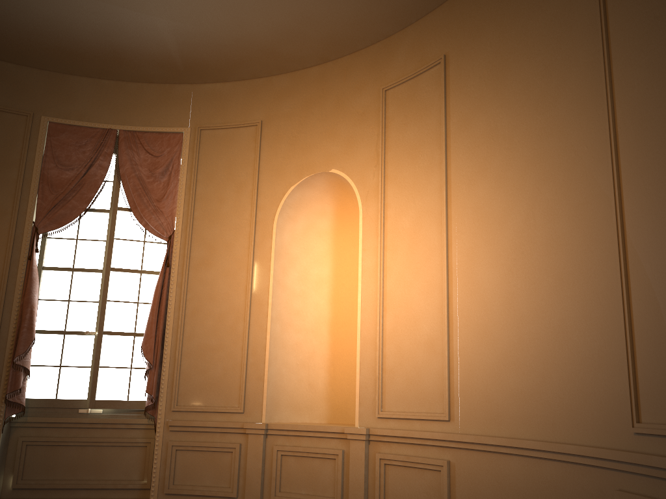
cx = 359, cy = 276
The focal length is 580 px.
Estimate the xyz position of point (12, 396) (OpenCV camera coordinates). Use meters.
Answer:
(-3.05, 1.06, 5.06)

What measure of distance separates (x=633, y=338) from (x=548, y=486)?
3.42 ft

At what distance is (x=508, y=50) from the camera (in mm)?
3949

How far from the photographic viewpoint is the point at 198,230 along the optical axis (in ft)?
18.4

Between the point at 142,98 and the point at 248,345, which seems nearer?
the point at 248,345

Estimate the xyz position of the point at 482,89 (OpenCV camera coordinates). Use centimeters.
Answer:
(89, -134, 415)

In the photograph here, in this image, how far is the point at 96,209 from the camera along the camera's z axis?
5.82 metres

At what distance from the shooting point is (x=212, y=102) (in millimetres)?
5885

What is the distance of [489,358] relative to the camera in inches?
148

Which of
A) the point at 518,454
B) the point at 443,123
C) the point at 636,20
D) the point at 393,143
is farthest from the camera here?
the point at 393,143

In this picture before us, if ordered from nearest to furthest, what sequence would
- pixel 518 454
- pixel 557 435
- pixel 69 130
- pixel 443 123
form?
pixel 557 435, pixel 518 454, pixel 443 123, pixel 69 130

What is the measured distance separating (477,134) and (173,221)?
3111 millimetres

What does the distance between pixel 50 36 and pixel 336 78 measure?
8.58ft

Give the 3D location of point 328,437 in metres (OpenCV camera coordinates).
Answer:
(-0.25, 1.32, 4.71)

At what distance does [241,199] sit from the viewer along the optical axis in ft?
18.3

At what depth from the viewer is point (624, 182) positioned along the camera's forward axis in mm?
2801

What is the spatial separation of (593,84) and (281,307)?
3.27m

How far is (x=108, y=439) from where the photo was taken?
5365mm

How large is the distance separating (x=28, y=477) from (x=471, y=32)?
17.7ft

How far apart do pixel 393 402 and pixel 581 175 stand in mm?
2173

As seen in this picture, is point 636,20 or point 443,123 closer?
point 636,20

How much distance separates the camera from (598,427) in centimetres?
286
